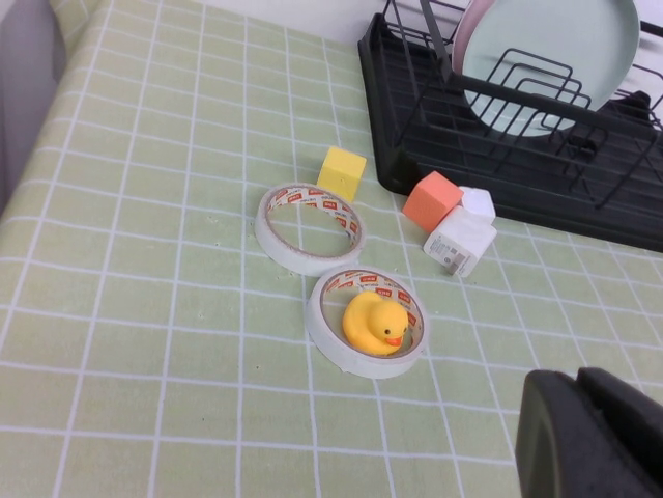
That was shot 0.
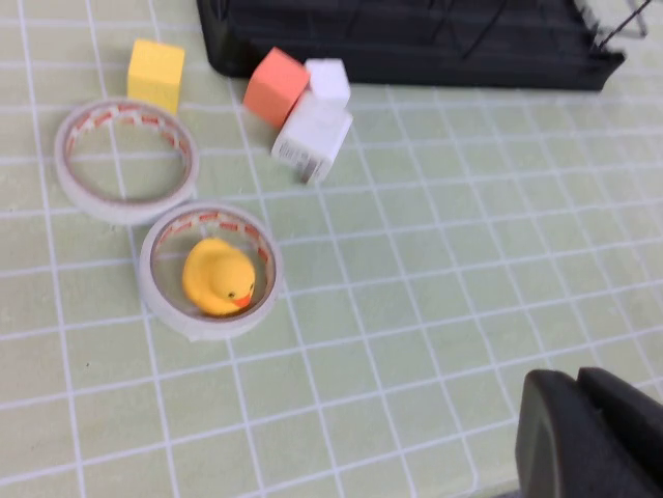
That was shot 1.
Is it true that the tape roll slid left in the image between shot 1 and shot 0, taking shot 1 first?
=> No
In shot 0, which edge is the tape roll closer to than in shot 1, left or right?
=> Right
